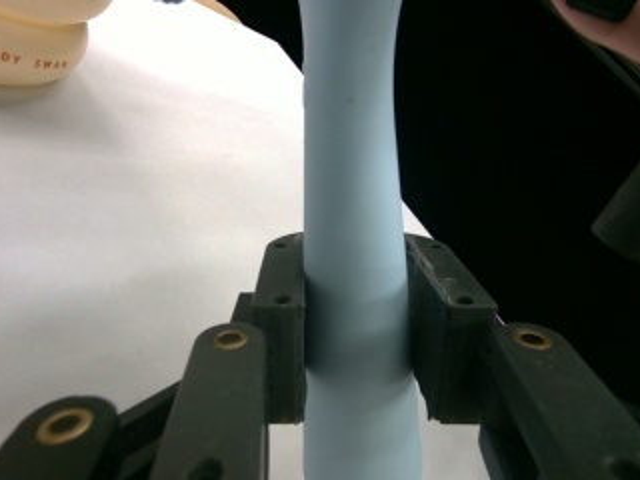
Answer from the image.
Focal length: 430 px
| depth reading for pixel (479, 403) (inches) | 3 |
| depth reading for pixel (175, 115) (inches) | 11 |
| depth reading for pixel (203, 125) (inches) | 11 |
